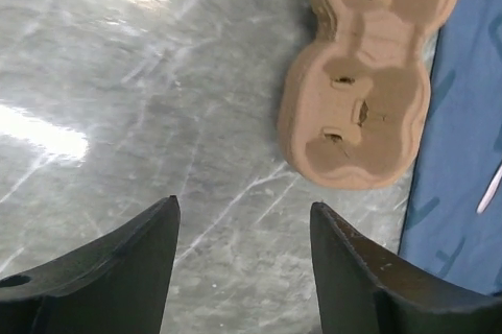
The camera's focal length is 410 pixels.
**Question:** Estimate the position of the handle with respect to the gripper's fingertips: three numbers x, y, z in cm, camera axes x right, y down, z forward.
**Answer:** (25.4, 0.4, 27.6)

